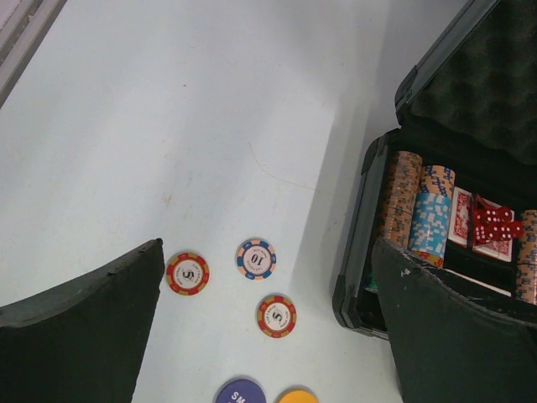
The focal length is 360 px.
Compared with the fingertips, the case at (511, 91) sits off to the side by 239 millimeters right.
The case at (511, 91) lies at roughly 351 millimeters from the camera.
